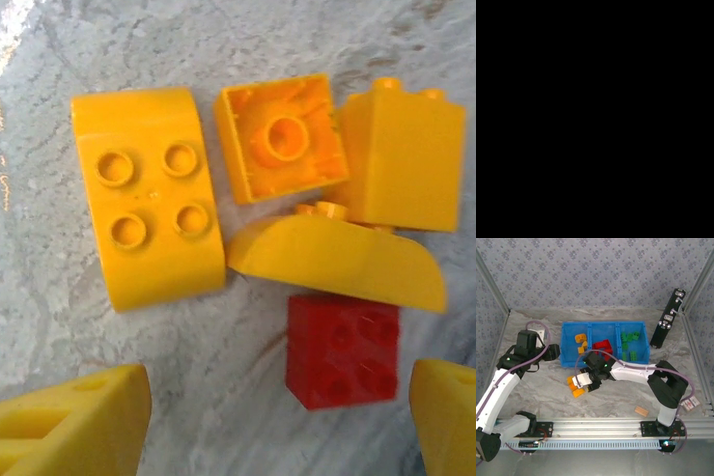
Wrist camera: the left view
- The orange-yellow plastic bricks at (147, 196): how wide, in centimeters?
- 3.1 centimeters
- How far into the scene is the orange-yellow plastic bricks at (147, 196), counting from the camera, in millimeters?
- 105 millimeters
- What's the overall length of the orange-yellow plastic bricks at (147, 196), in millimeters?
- 58 millimeters
